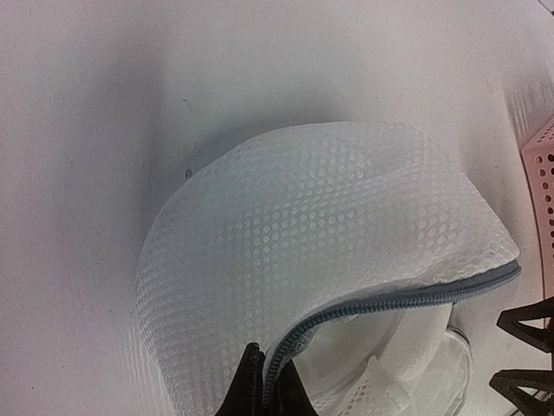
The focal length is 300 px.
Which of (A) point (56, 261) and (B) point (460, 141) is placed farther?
(B) point (460, 141)

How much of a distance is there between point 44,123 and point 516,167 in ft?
1.330

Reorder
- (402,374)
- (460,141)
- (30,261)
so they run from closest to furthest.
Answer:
1. (30,261)
2. (402,374)
3. (460,141)

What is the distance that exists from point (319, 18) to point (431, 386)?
30.6cm

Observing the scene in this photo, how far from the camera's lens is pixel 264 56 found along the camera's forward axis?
170 millimetres

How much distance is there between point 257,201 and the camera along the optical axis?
159mm

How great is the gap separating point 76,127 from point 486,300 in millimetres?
350

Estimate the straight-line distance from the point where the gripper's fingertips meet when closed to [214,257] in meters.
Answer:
0.070

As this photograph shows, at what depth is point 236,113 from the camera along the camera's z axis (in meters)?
0.165

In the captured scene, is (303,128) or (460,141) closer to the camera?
(303,128)

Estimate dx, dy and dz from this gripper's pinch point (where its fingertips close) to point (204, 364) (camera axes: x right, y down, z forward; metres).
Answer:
(-0.034, 0.034, 0.048)

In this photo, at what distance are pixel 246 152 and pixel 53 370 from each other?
0.185 m

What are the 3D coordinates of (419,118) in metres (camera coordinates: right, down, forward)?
(0.113, -0.064, 0.199)

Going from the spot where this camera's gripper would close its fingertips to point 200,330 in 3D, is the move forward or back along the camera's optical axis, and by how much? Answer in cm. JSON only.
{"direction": "forward", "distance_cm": 5.2}

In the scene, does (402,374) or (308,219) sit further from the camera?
(402,374)

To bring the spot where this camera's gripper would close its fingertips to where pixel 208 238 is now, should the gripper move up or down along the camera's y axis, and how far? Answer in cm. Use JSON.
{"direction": "up", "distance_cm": 3.4}

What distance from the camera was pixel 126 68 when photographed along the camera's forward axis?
150 mm

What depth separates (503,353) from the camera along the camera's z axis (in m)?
0.228

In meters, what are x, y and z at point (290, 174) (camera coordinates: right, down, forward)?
(0.011, -0.016, 0.163)

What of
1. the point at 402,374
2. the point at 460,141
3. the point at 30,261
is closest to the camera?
the point at 30,261

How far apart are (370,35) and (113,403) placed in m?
0.312

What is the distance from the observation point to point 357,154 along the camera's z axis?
6.80 inches

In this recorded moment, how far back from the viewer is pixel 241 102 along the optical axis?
16.6cm

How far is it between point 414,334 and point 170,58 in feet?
0.821

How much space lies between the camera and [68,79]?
0.140 meters

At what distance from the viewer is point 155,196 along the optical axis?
153mm

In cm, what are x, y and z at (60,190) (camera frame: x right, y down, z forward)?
(-11.9, -0.7, 13.9)
